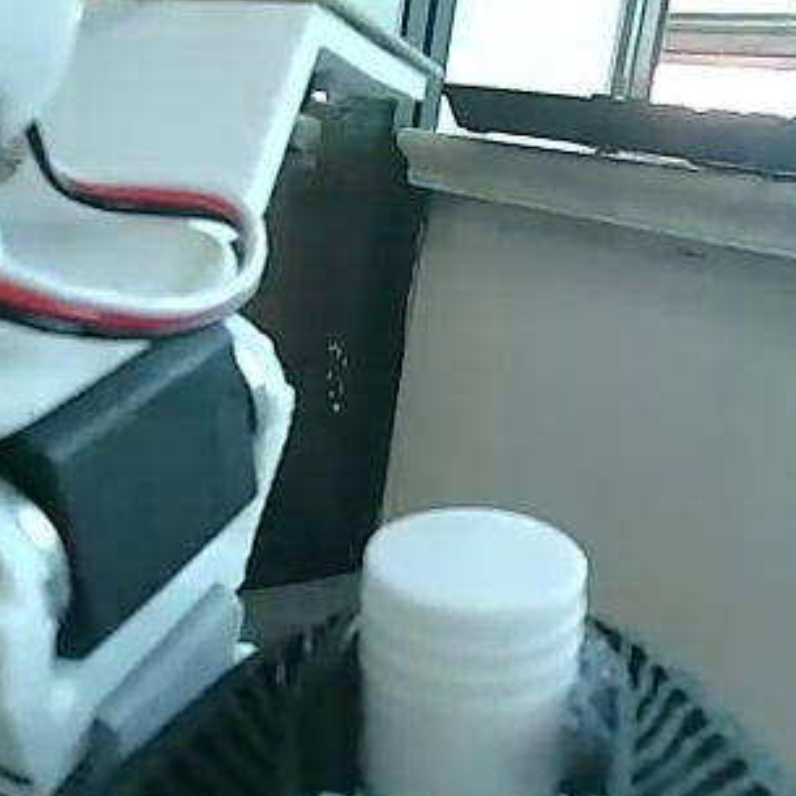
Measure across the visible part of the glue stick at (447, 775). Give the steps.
Actual span ≈ 2.0 cm
Edge pixels: (364, 775), (562, 775)
Apparent span = 562 - 364 = 198 px
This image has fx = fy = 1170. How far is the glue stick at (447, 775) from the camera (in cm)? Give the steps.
Depth = focal length · actual span / apparent span = 1170 · 2.0 / 198 = 11.8 cm
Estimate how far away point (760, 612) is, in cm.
53.9
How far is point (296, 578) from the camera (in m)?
0.757
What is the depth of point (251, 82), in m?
0.151
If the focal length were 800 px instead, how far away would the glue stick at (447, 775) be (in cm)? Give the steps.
Depth = focal length · actual span / apparent span = 800 · 2.0 / 198 = 8.1 cm
